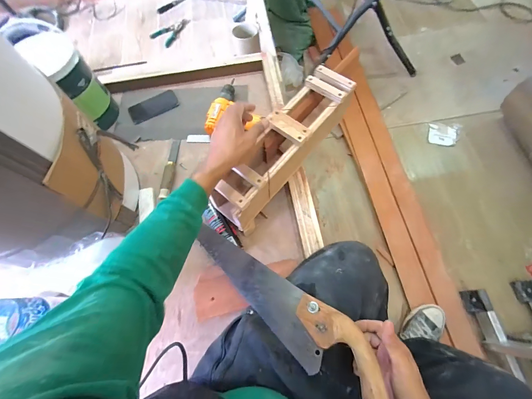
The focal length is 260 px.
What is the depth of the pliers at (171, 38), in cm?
146.2
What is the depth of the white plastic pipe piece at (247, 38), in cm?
108.6
